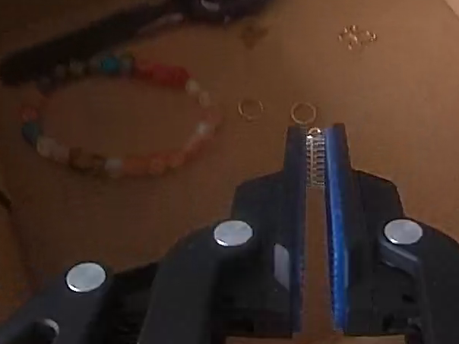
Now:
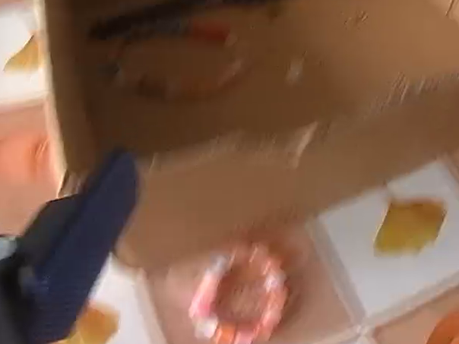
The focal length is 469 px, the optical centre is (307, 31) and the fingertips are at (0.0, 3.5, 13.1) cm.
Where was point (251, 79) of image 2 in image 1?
[222, 144]
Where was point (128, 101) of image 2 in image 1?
[60, 181]
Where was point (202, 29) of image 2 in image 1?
[153, 67]
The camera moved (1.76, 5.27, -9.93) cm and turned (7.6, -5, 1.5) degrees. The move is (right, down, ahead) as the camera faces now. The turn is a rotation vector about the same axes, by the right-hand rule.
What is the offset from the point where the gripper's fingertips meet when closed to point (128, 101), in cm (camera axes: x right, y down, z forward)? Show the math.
Match in image 1: (60, 181)
Lens distortion: too large to triangulate
Depth ~ 28.3 cm
Right of the camera ~ -11.5 cm
Down from the camera ~ 4.5 cm
Offset = (right, down, depth) - fingertips = (-11.5, 4.5, 28.3) - (0.0, 3.5, 13.1) = (-11.5, 1.0, 15.2) cm
Between the fingers? no
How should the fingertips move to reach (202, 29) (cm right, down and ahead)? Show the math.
Match in image 1: (153, 67)
Lens distortion: small
Corrected for the turn = (153, 67) rotated by (-7.6, 5, -1.5) degrees = (197, 132)
Shift in y = 132 - 29 = 103 px
Pixels from centre = 132 - 31 = 101 px
Depth = (focal length * move down - pixels from centre * move ahead) / shift = (469 * 5.27 - 101 * (-9.93)) / 103 = (2471.63 - (-1002.93)) / 103 = 3474.56 / 103 = 33.7 cm
Right of the camera ~ -7.7 cm
Down from the camera ~ -0.2 cm
Offset = (right, down, depth) - fingertips = (-7.7, -0.2, 33.7) - (0.0, 3.5, 13.1) = (-7.7, -3.7, 20.6) cm
Between the fingers? no
